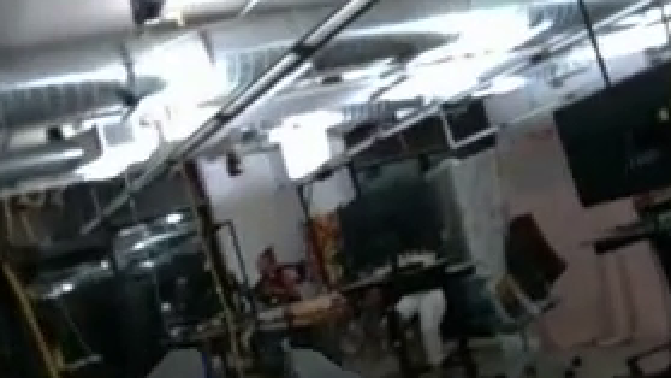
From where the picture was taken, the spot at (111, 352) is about 4.88m away.
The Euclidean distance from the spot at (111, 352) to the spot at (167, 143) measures 1.47m.
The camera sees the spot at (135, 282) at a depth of 5.02m.
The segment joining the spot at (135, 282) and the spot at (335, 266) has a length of 1.32m.
